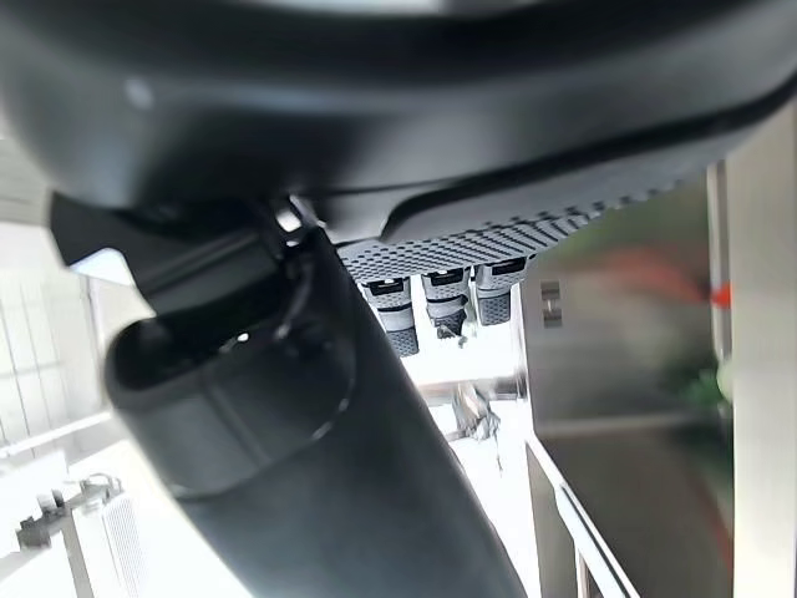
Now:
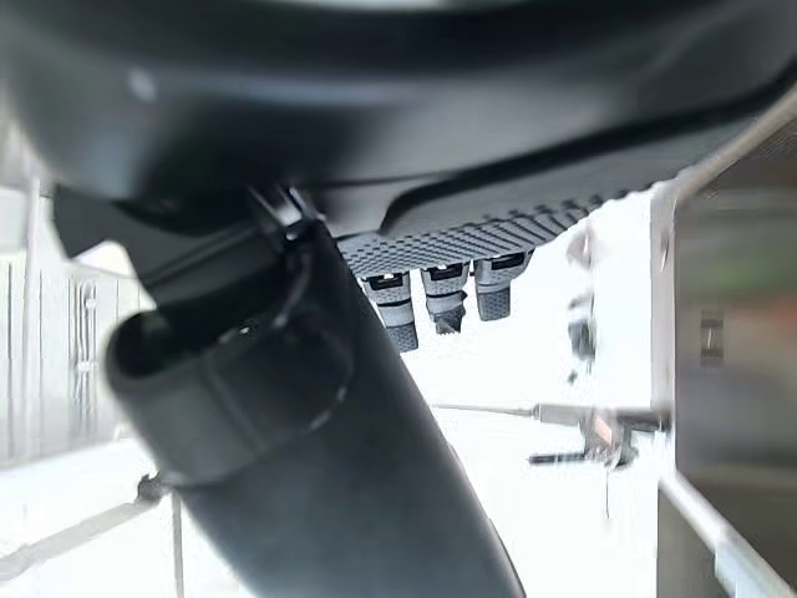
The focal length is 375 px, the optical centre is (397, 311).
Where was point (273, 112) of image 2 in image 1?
on the gripper
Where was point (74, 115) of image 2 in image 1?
on the gripper
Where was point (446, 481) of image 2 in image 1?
on the gripper
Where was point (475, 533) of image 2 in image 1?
on the gripper
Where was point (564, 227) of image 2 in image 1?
on the gripper
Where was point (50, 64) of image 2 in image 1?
on the gripper
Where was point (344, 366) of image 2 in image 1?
on the gripper
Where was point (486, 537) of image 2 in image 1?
on the gripper
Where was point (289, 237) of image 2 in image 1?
on the gripper
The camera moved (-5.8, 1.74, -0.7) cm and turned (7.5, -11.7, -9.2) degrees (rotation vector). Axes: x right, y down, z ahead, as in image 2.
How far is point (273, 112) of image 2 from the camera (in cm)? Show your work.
In image 1: it moves with the camera, so can't triangulate
Estimated depth ≈ 5.2 cm
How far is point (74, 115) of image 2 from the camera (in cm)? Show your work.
In image 1: it moves with the camera, so can't triangulate
Estimated depth ≈ 4.3 cm
